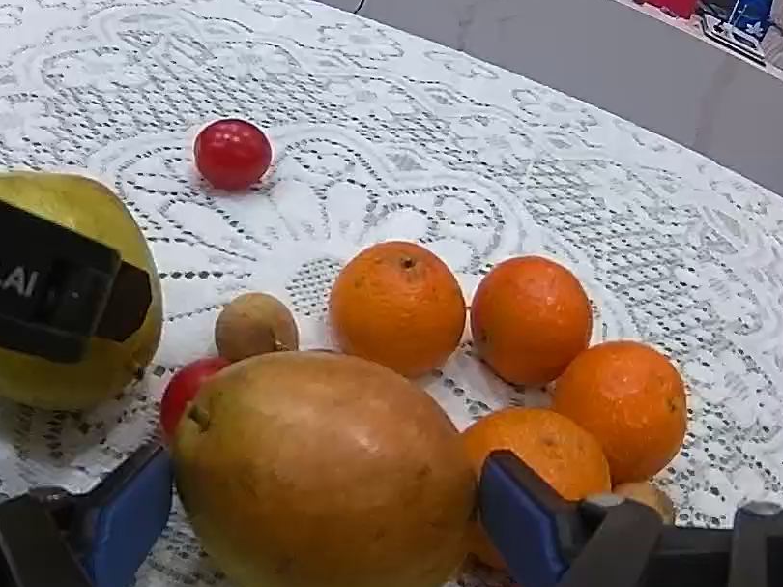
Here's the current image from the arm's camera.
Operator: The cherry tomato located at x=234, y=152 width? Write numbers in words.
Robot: Three centimetres
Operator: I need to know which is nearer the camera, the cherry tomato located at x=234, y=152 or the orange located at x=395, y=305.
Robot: The orange
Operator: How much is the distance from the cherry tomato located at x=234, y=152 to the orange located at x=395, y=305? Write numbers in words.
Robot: Eleven centimetres
